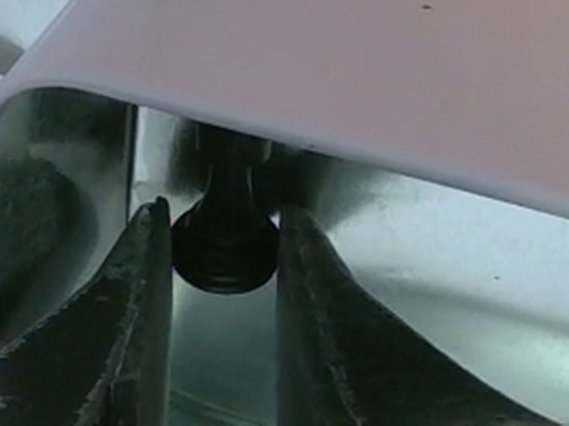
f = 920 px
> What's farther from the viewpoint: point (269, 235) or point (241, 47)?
Point (269, 235).
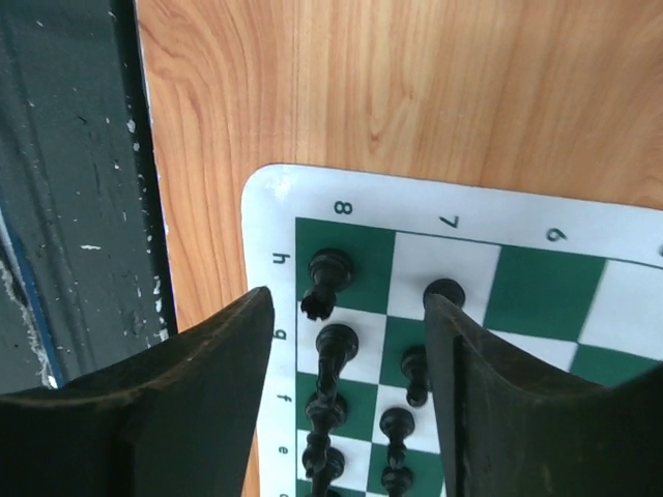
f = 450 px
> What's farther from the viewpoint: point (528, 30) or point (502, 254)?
Point (502, 254).
